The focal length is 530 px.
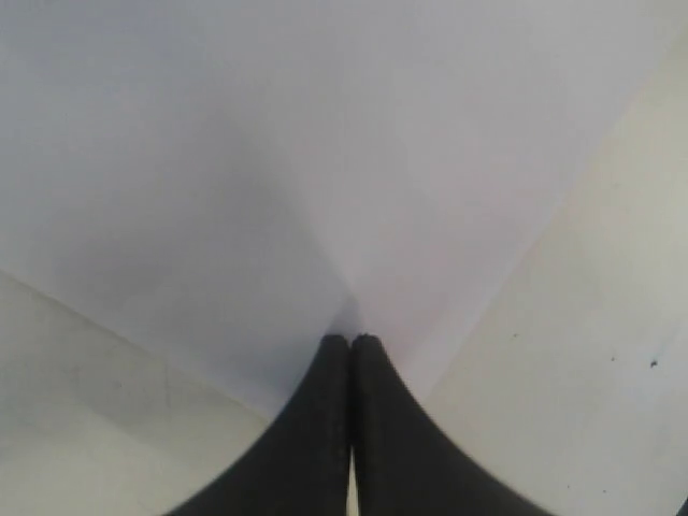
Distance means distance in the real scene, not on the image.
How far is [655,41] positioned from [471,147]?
7.0 centimetres

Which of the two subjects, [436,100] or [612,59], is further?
[612,59]

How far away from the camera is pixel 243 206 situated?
0.346 ft

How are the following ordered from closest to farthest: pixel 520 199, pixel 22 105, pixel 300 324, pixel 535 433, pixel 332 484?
pixel 332 484
pixel 22 105
pixel 300 324
pixel 520 199
pixel 535 433

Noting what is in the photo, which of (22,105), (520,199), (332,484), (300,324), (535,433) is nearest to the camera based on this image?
(332,484)

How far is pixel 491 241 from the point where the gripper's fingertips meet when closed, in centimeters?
5.0

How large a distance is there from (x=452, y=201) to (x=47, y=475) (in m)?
0.101

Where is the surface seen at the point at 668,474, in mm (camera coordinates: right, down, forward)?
(125, 92, 205)

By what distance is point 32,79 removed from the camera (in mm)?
86

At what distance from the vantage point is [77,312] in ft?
0.315

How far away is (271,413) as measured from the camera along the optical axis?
0.116 metres

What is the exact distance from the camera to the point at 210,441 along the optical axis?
11.1 cm

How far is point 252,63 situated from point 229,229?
3.2 centimetres

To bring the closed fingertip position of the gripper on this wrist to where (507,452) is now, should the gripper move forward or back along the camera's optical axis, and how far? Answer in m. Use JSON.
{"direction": "forward", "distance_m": 0.037}

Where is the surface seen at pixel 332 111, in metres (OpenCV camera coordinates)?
(-0.002, -0.026, 0.111)

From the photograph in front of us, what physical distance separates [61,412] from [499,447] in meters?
0.116

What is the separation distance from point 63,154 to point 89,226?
1.3cm

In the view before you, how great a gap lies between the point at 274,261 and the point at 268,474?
5.0 centimetres

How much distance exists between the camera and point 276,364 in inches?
4.52

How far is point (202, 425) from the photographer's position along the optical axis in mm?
110

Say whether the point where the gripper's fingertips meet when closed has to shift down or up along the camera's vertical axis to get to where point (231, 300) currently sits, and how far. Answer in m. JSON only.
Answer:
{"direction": "up", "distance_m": 0.018}

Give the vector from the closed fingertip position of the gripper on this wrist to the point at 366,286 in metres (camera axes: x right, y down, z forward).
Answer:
(0.004, -0.020, 0.002)

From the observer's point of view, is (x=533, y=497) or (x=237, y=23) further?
(x=533, y=497)

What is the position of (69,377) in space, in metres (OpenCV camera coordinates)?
(-0.050, 0.026, 0.097)

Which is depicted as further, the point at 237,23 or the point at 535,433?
the point at 535,433

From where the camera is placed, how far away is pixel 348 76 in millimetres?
111

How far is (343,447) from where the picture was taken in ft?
0.264
